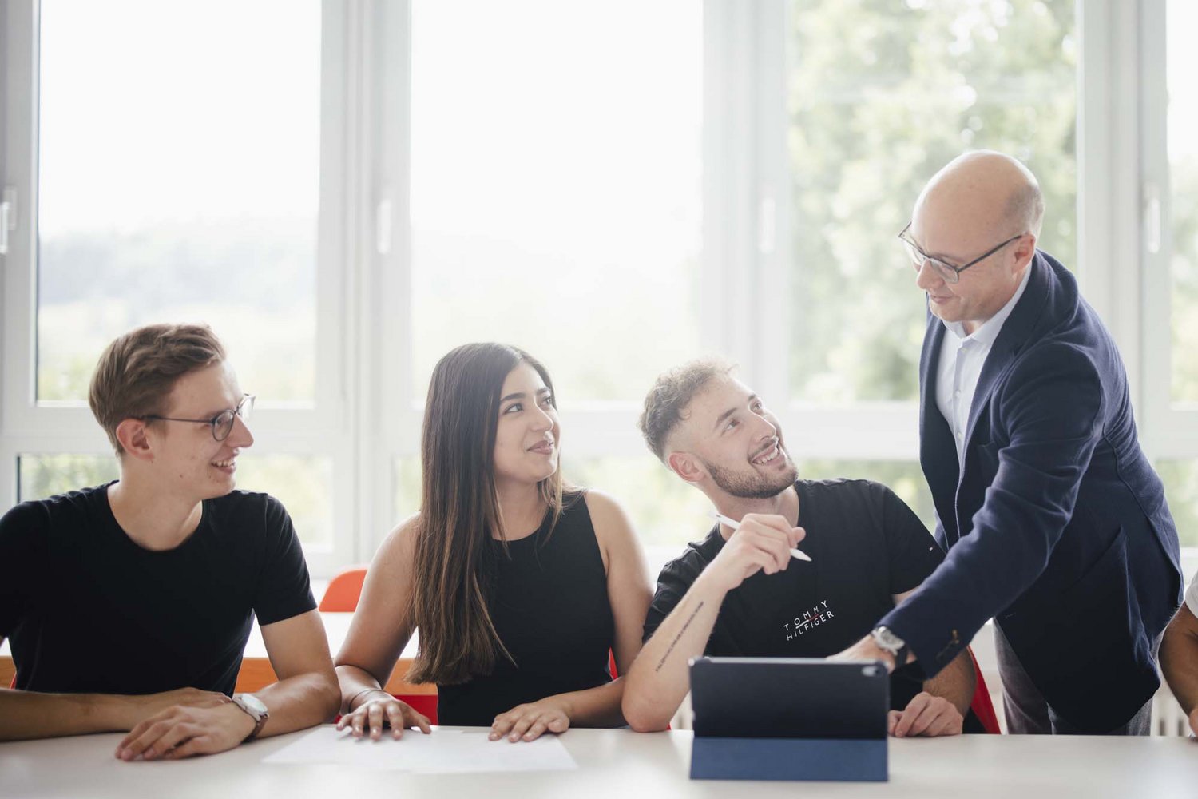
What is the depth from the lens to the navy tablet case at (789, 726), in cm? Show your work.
Opposite edges: (692, 721), (887, 724)
True size across the line of sight: about 26.2 cm
Size in pixels = sqrt((887 - 692)^2 + (724 - 721)^2) = 195 px
Focal length: about 1020 px
Depth = focal length * true size / size in pixels = 1020 * 26.2 / 195 = 137.0 cm
